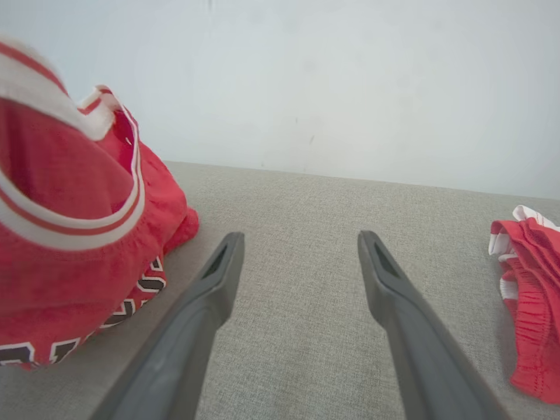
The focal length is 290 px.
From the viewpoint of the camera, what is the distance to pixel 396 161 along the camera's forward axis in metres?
0.525

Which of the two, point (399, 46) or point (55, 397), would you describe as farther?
point (399, 46)

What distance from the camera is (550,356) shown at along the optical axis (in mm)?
139

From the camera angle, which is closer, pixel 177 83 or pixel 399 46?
pixel 399 46

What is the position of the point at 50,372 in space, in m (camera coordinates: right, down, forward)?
(-0.153, 0.109, 0.199)

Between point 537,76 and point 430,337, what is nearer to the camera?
point 430,337

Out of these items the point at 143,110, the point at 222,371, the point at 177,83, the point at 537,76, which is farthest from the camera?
the point at 143,110

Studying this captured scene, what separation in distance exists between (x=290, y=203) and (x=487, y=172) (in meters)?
0.383

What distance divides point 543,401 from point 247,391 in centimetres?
16.7

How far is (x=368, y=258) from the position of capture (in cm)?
9.0

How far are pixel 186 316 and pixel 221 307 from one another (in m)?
0.013

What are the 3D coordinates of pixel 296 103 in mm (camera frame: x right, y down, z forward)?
(32, -204, 546)

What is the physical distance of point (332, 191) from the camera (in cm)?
36.1

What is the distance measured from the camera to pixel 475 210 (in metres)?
0.302

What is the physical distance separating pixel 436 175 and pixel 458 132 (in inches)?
3.42

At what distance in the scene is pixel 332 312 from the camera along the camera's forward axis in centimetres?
20.5

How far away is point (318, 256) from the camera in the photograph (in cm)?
25.4

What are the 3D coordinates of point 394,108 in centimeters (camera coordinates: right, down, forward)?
(19.8, -17.7, 48.2)

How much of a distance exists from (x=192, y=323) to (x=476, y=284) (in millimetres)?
228

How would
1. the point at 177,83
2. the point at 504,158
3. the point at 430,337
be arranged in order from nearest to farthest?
the point at 430,337
the point at 504,158
the point at 177,83

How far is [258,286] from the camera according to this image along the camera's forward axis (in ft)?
0.765

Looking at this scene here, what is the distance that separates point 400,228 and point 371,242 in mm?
206

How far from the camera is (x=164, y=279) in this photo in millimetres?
242
